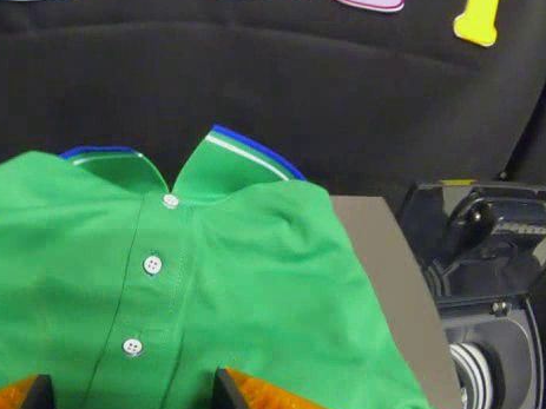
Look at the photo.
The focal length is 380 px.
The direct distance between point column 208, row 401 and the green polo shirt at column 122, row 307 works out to 6 centimetres.
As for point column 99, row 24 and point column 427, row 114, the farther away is point column 427, row 114.
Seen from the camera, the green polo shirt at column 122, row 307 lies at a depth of 16 centimetres.
